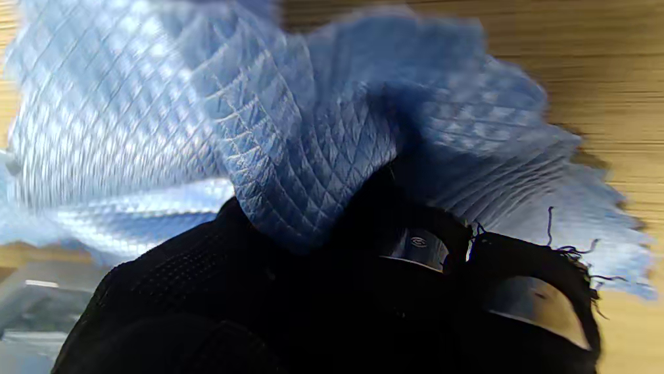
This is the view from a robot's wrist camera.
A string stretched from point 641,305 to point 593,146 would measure 3.8in.
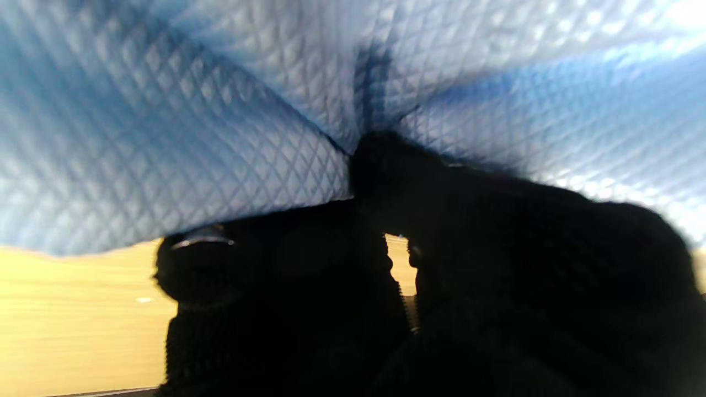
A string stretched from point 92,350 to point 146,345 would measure 1.3in.
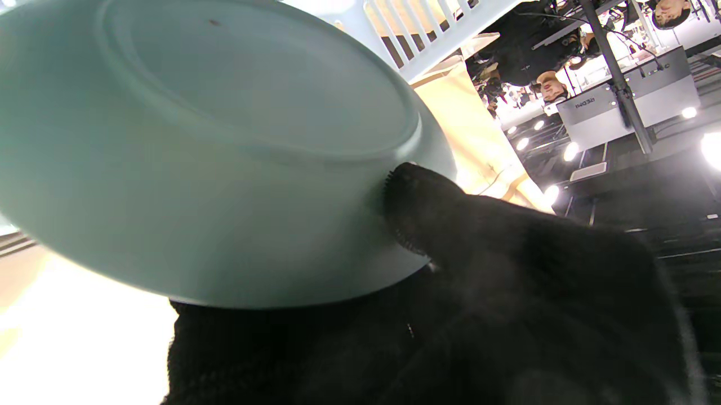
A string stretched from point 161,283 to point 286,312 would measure 1.2in.
